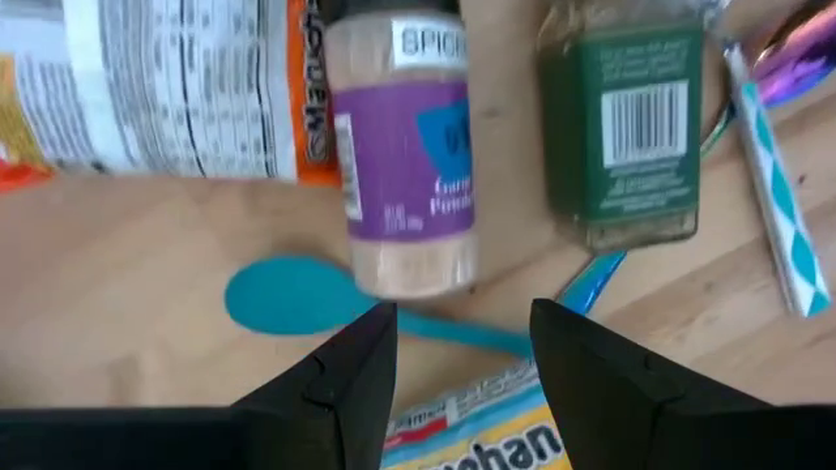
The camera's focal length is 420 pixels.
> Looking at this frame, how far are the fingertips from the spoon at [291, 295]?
10 centimeters
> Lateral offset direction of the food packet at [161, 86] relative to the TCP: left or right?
Left
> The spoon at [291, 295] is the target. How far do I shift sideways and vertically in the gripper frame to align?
Left: 7 centimeters, down: 3 centimeters
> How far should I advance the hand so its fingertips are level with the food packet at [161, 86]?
4 centimeters
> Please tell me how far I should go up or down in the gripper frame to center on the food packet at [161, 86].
Up: 6 centimeters
